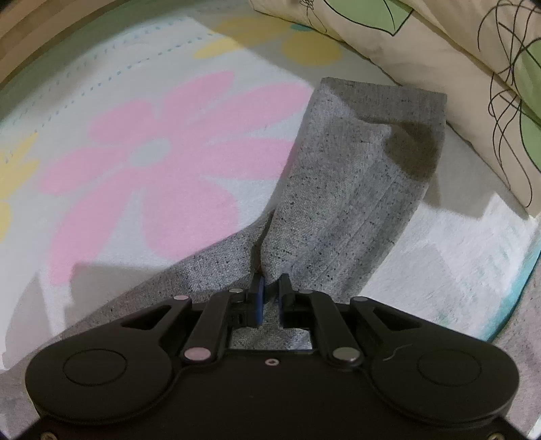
Please tell me the depth of point [276, 31] as seen from the camera. [m]
About 0.277 m.

Please tell me the depth of point [360, 277] as seen from the camera. [m]
About 0.136 m.

Please tell me the depth of point [151, 265] as seen from the camera. [m]
About 0.152 m.

Please tell me the depth of point [354, 212] as seen from the camera. [m]
About 0.145 m.

Please tell me the depth of point [338, 14] as seen from the camera. [m]
About 0.225 m.

Please tell me the depth of point [443, 321] as seen from the camera. [m]
About 0.130 m.

